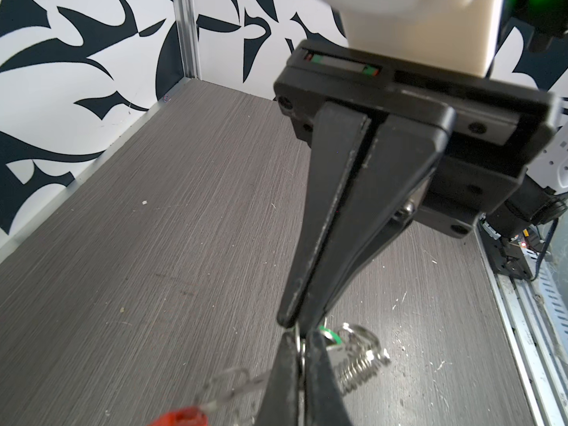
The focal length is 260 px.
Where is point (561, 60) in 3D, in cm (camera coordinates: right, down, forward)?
(62.6, -32.0, 53.7)

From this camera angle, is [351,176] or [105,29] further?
[105,29]

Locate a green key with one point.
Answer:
(330, 335)

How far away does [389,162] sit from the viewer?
0.270 ft

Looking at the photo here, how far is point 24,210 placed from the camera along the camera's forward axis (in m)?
0.41

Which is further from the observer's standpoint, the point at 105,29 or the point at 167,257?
the point at 105,29

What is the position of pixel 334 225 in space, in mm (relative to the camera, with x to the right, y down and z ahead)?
(18, 4, 88)

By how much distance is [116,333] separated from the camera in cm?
32.8

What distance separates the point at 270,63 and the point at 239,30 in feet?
0.33

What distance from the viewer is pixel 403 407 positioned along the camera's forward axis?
1.039 feet

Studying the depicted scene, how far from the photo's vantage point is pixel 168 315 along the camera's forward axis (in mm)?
346

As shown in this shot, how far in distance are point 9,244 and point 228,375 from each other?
1.144ft

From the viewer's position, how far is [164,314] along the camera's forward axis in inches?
13.64

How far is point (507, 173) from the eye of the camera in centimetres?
8.9

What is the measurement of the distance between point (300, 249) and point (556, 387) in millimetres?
501

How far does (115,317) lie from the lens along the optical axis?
0.34 meters

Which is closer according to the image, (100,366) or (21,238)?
(100,366)

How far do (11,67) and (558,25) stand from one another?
0.55 meters
